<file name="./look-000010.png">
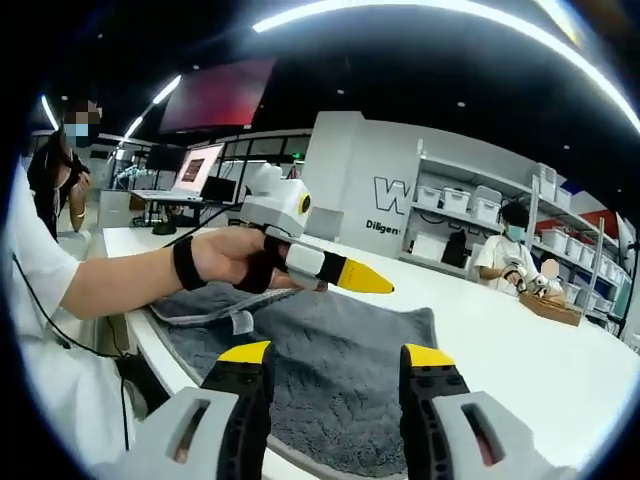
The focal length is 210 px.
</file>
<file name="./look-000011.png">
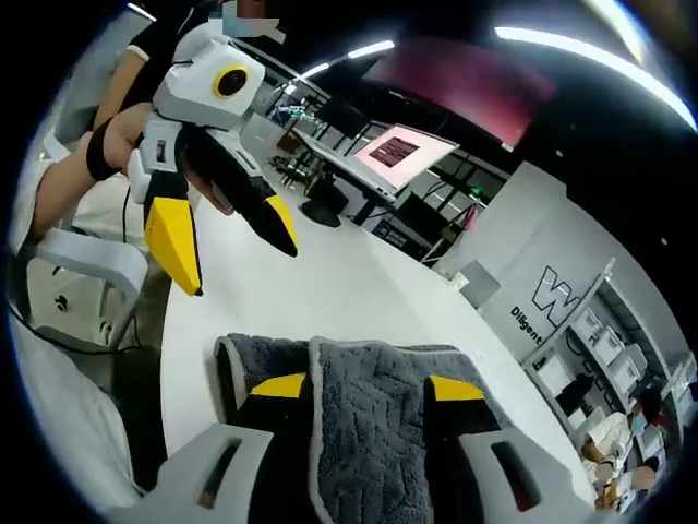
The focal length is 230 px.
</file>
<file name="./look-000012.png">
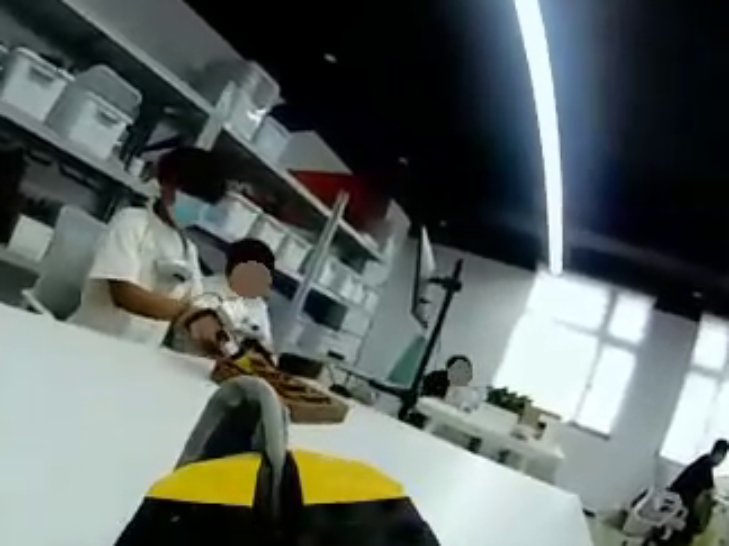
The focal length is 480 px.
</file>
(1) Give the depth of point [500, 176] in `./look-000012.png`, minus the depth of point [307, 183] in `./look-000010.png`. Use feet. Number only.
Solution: 4.2
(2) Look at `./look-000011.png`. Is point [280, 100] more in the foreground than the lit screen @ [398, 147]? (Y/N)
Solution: N
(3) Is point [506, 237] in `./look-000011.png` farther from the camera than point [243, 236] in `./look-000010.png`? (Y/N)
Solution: Y
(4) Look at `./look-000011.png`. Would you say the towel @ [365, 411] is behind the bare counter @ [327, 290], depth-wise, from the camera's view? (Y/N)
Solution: N
